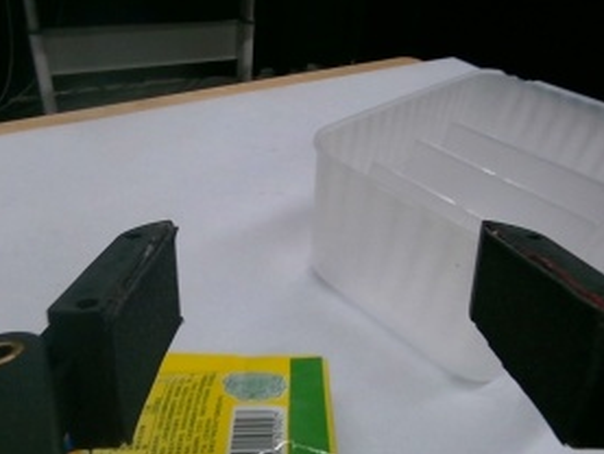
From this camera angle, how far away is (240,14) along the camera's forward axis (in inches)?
70.61

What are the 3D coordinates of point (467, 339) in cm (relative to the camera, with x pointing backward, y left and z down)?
(-23.8, -8.2, 5.6)

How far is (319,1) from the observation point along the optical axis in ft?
8.044

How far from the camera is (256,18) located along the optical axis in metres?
2.274

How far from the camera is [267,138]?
1.465 feet

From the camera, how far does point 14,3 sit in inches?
62.31

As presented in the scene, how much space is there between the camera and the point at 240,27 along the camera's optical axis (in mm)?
1814

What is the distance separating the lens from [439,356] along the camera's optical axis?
257 mm

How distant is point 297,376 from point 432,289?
8.0 centimetres

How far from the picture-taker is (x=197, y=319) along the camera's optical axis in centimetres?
26.5

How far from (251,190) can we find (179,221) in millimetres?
68

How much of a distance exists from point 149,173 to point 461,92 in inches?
9.74

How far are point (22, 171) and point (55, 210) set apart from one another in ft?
0.205

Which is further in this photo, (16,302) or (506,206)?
(506,206)

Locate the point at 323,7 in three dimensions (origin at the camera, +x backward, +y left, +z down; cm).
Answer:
(-249.4, -11.2, -115.5)

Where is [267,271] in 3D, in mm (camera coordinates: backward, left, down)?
(-304, 23, 29)

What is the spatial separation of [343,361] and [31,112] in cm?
196.9

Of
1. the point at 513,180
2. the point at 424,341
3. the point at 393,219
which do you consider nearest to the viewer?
the point at 393,219

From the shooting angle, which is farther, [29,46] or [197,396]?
[29,46]

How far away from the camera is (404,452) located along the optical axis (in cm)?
22.3

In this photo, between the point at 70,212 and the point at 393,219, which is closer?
the point at 393,219

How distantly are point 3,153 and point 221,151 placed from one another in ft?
0.578

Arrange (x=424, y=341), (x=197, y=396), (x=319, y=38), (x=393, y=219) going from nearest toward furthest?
(x=197, y=396) → (x=393, y=219) → (x=424, y=341) → (x=319, y=38)
